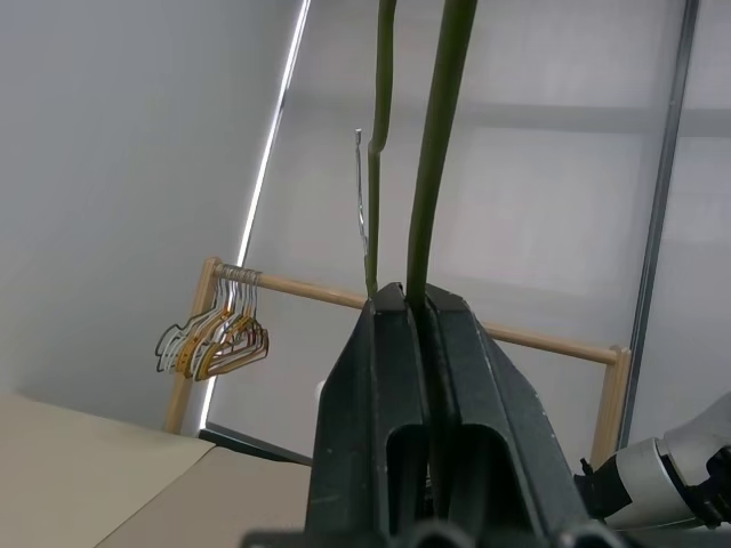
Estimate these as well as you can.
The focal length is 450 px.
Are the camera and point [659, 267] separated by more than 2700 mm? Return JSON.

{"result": false}

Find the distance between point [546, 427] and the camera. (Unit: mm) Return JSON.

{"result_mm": 64}

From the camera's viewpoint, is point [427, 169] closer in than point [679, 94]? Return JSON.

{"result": true}

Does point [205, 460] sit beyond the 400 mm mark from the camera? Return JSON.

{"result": true}

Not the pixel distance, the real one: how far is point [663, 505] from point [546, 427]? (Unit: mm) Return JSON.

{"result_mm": 344}

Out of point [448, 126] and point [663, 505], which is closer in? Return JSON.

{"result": "point [448, 126]"}

